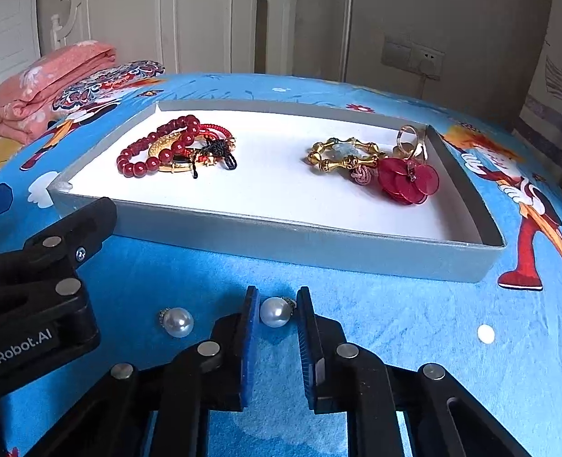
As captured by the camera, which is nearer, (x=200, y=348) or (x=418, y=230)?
(x=200, y=348)

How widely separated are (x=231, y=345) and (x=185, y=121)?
0.217 meters

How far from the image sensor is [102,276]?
13.8 centimetres

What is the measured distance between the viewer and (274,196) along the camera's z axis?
194 millimetres

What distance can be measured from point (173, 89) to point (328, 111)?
28.7 centimetres

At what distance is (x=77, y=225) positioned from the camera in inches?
3.45

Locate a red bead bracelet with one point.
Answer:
(139, 164)

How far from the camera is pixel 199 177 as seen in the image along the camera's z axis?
20.8 cm

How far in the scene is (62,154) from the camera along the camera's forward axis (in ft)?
0.827

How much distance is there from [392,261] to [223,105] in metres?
0.226

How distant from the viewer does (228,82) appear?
0.421 meters

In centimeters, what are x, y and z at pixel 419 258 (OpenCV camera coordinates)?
(7.2, 1.6, 13.3)

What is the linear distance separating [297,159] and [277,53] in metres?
0.666

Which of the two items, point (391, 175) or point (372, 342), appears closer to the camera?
point (372, 342)

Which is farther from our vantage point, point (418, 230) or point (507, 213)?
point (507, 213)

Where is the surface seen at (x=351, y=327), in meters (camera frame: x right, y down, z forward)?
(0.034, 0.047, 0.126)

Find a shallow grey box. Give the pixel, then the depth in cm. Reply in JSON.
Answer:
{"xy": [276, 246], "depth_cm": 14.2}

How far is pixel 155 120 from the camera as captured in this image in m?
0.263

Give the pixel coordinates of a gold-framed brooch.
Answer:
(339, 157)

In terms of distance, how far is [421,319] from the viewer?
0.128 metres
